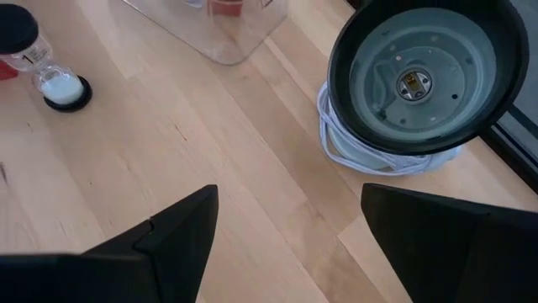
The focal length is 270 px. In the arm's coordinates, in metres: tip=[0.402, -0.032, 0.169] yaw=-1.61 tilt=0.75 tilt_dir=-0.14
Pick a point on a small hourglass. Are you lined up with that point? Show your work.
Small hourglass: pixel (64, 87)
Where the gripper would land if lowered vertically: (262, 236)
Error right in the image: about -0.212 m
Error up in the image: about 0.143 m
Image right, in the arm's axes = (cos(yaw), sin(yaw)) = (cos(-1.61), sin(-1.61)) = (-0.039, -0.999)
Image up, in the arm's axes = (-sin(yaw), cos(yaw)) = (0.999, -0.039)
Move = error right * image right + error up * image up = -0.212 * (-0.039, -0.999) + 0.143 * (0.999, -0.039) = (0.151, 0.206) m
Target = tip + move = (0.402, -0.032) + (0.151, 0.206) = (0.553, 0.174) m
Length of the move = sqrt(0.151^2 + 0.206^2) = 0.255 m
Lined up (within 0.02 m)? 0.255 >= 0.02, so no
